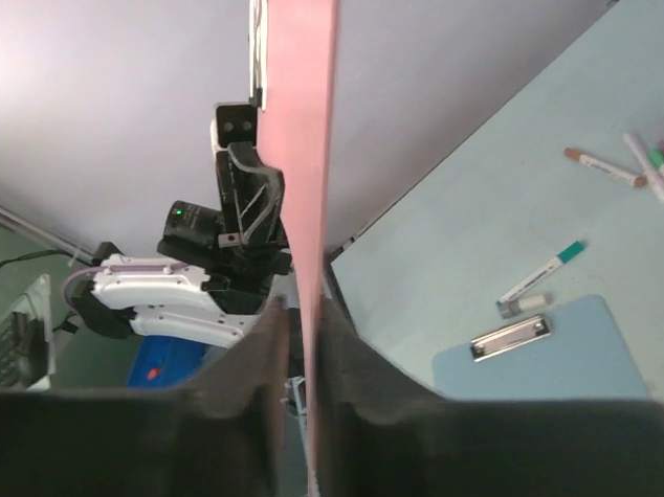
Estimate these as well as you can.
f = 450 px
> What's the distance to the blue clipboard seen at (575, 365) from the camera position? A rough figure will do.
roughly 19 in
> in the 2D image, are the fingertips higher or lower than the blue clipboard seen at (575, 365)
higher
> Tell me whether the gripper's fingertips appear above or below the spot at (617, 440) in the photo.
above
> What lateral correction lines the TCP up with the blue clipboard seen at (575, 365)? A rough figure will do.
right by 11 in
